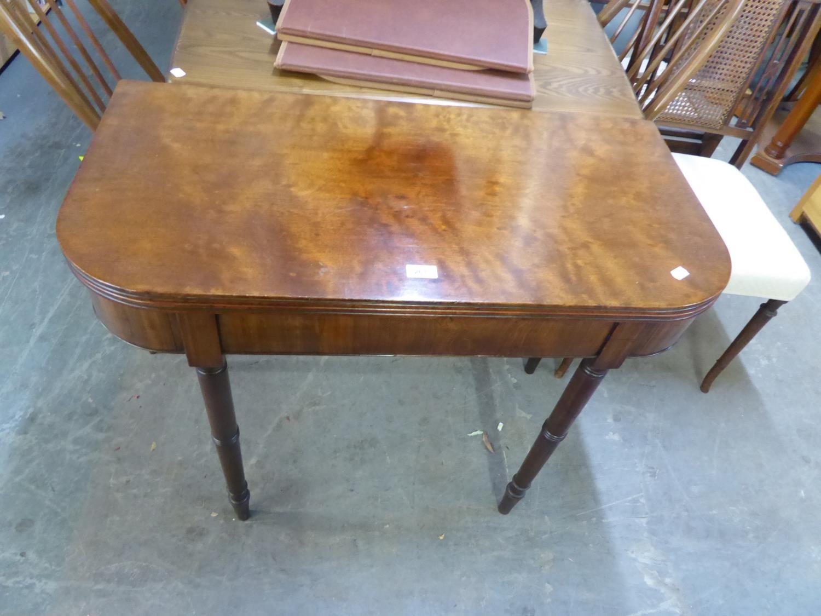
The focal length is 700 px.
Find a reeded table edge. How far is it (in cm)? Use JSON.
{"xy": [382, 308], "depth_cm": 90.4}
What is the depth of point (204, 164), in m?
1.019
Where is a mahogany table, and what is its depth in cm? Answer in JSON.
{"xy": [382, 239], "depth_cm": 96.2}
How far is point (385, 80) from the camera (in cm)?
126.7
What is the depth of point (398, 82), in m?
1.267
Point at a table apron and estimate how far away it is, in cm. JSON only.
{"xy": [387, 333], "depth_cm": 96.0}
